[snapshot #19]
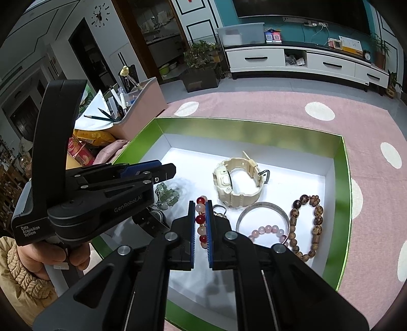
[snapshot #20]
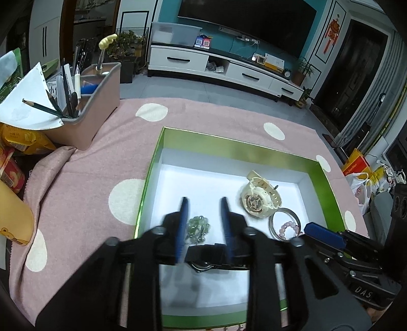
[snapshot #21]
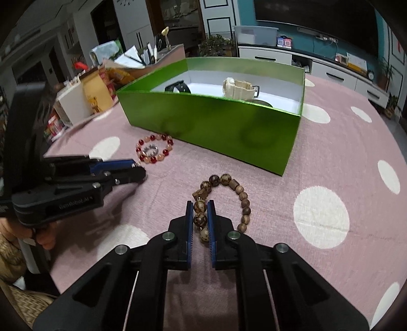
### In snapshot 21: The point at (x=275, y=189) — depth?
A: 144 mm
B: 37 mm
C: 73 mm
A

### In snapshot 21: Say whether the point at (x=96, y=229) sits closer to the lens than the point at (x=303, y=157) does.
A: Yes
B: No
A

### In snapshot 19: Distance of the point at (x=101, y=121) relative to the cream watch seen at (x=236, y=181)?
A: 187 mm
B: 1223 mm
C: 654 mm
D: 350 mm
D

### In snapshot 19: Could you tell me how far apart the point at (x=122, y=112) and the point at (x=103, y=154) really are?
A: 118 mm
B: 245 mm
A

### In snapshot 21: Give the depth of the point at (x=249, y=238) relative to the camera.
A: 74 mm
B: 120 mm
A

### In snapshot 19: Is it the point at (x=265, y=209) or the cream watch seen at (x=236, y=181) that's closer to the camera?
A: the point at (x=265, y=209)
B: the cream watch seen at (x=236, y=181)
A

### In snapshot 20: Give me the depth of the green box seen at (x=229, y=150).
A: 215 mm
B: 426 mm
A

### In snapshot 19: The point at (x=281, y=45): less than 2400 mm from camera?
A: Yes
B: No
A

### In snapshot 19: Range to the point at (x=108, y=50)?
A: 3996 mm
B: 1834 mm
B

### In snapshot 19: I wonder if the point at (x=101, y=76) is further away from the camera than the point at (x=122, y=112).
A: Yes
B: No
A

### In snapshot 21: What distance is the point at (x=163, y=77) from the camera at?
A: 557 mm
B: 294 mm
B

